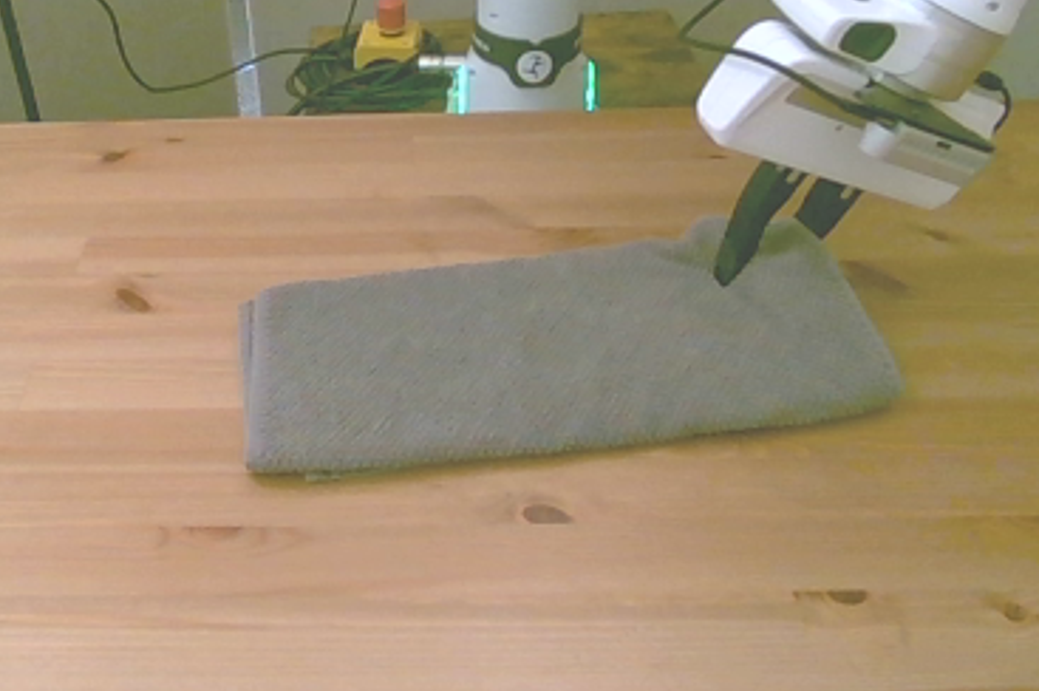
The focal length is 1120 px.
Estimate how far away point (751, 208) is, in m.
0.723
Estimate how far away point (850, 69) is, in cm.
64.4
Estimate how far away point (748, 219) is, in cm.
72.5
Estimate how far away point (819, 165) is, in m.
0.696
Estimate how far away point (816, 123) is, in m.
0.675
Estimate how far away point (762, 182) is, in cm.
71.4
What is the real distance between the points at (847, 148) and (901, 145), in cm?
3.8
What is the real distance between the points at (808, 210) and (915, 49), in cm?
14.2
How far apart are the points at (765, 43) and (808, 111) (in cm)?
5.2
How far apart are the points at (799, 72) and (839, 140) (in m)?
0.067
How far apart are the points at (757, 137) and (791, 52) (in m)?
0.059
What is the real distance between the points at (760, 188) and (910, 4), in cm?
14.4
